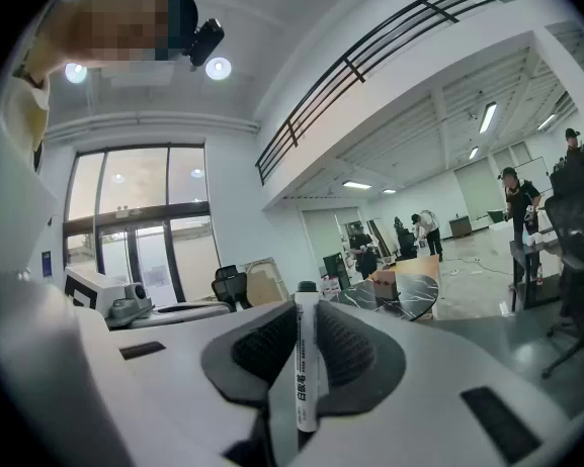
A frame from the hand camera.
Question: Tell me the distance from the viewpoint to point (431, 197). [cm] Don't use digits.
Answer: Four hundred sixty-two centimetres

Question: how much behind point (260, 111) is point (376, 215)
[cm] Don't use digits.
Answer: Three hundred twenty-four centimetres

Question: Looking at this photo, is point (366, 98) or point (398, 163) farther from where the picture was taken?
Answer: Point (398, 163)

Question: How far away does point (178, 294) sit from the point where this was shot in cm? Don't use digits.
Answer: Two hundred eighty-four centimetres

Question: What is the depth value of point (433, 124) in cm? Don't use digits.
Answer: One hundred ninety-seven centimetres

Question: What distance is there between point (431, 197) and point (398, 163) in cm? Don't use digits.
Answer: Two hundred seventy-five centimetres

